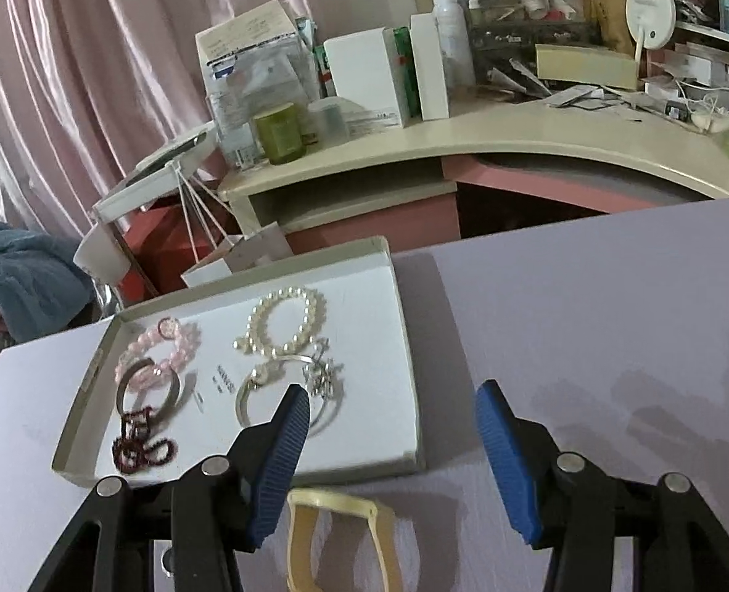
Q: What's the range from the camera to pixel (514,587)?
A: 0.125m
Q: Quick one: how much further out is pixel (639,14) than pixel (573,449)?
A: 0.290m
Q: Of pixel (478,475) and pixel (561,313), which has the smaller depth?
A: Pixel (478,475)
